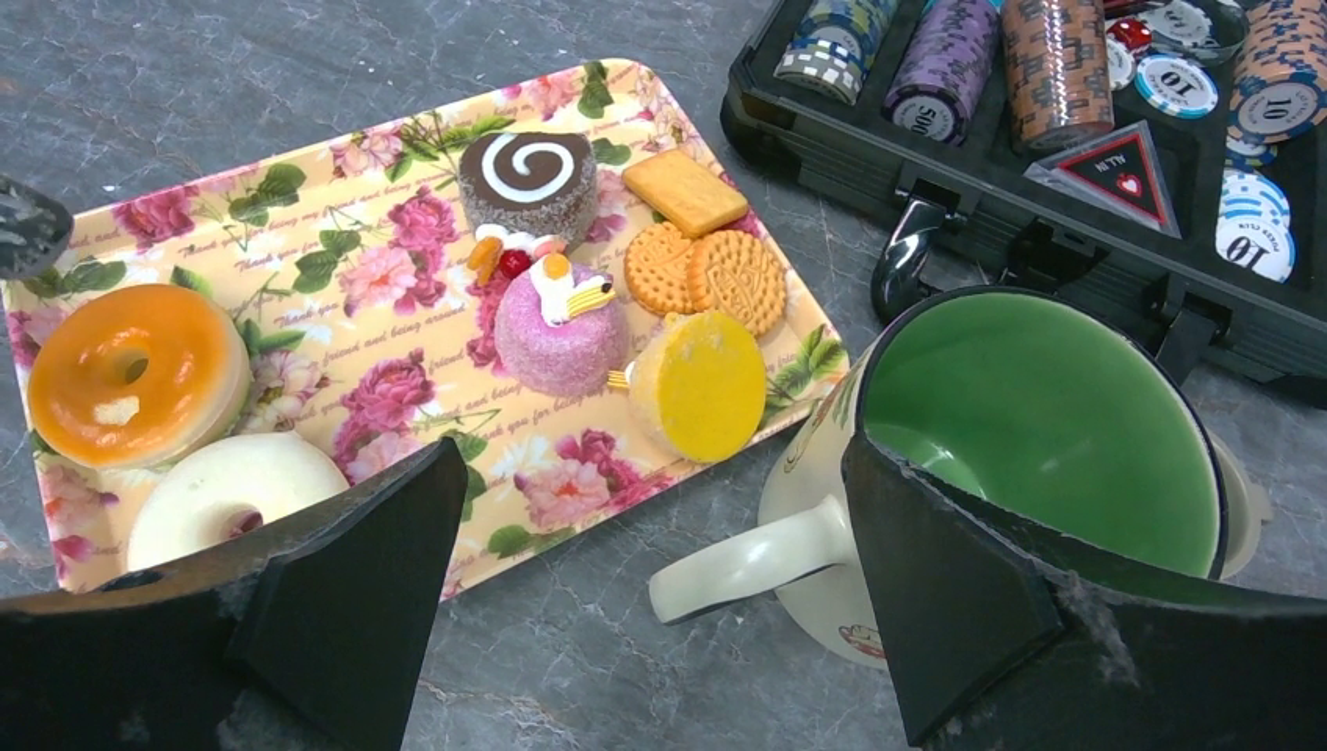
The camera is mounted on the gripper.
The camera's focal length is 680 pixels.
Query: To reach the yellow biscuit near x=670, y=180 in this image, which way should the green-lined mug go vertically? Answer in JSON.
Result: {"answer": "up"}
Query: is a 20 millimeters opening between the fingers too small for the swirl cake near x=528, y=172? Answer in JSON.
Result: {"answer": true}
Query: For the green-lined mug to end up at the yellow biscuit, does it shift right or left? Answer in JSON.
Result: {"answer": "left"}
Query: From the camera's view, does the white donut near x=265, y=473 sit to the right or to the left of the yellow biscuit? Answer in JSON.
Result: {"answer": "left"}
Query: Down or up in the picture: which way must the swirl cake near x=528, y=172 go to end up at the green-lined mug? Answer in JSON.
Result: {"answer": "down"}
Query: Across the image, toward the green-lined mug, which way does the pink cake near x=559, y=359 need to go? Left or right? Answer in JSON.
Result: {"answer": "right"}
